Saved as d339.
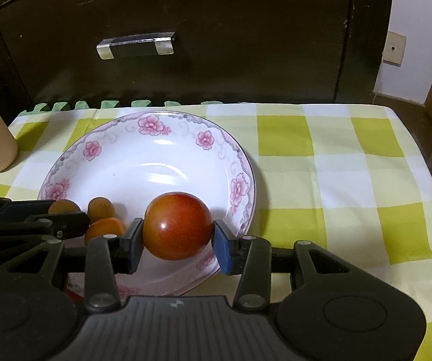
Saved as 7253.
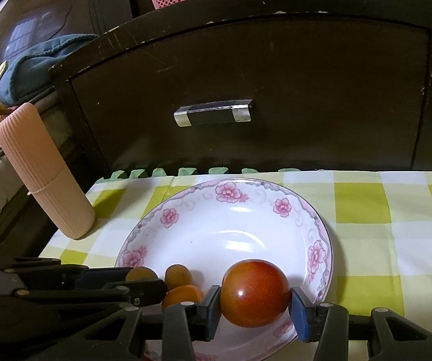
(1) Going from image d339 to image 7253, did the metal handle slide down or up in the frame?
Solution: Down.
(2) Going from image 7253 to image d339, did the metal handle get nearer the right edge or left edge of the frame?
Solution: Left edge.
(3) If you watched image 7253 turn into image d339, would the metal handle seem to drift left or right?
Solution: Left.
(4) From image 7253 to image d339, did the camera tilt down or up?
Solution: Down.
